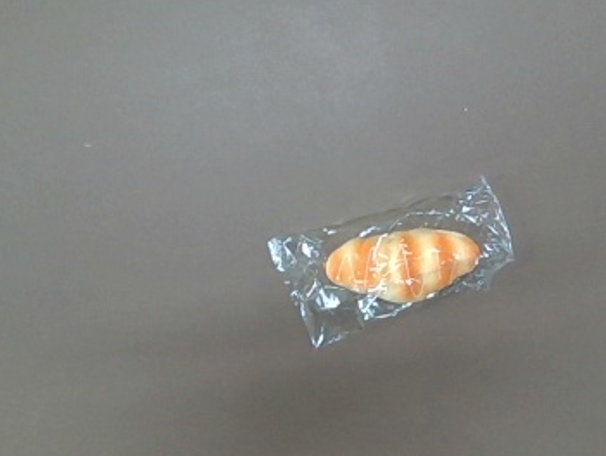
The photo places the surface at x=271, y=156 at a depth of 0.588 meters.
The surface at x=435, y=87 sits 0.575 meters from the camera.
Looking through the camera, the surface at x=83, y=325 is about 0.615 meters away.
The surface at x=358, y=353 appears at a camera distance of 0.606 meters.
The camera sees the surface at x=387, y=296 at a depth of 0.586 meters.
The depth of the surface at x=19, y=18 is 0.582 meters.
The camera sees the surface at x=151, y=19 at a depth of 0.577 meters.
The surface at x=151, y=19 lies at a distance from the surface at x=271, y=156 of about 0.154 meters.
